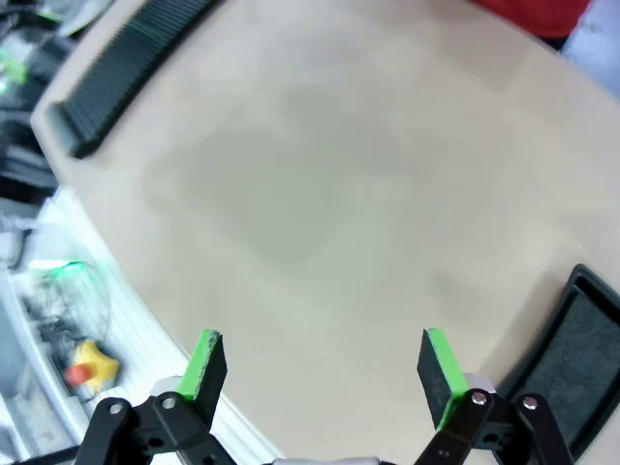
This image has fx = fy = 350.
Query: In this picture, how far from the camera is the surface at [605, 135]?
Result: About 29.0 cm.
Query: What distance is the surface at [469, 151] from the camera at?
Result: About 33.7 cm.
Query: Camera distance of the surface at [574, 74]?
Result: About 31.3 cm.
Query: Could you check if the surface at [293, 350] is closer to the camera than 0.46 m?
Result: Yes.
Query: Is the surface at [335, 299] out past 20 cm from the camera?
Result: Yes.
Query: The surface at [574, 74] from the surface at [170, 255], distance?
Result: About 56.9 cm.
